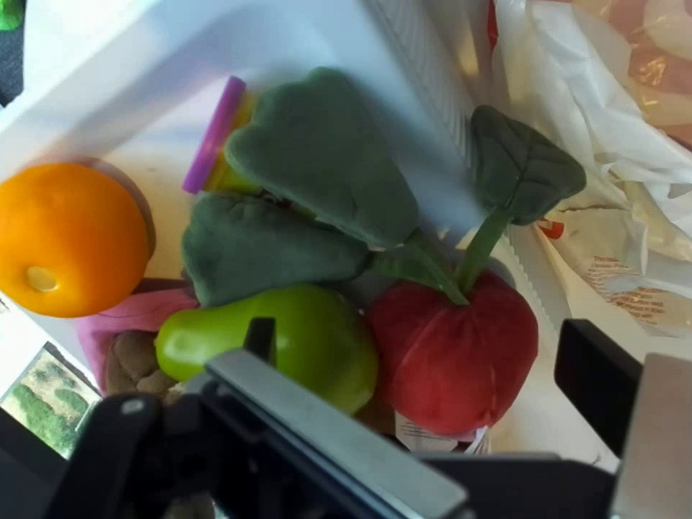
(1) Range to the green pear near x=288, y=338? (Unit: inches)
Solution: Close to 8.0 inches.
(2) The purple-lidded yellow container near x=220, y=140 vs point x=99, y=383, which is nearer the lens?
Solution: That's the purple-lidded yellow container near x=220, y=140.
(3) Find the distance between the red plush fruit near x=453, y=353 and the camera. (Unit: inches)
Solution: About 8.2 inches from the camera.
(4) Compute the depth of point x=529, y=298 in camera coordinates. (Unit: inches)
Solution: The depth is 10.8 inches.
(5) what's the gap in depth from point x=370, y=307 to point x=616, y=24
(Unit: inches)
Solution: Looks like 3.6 inches.
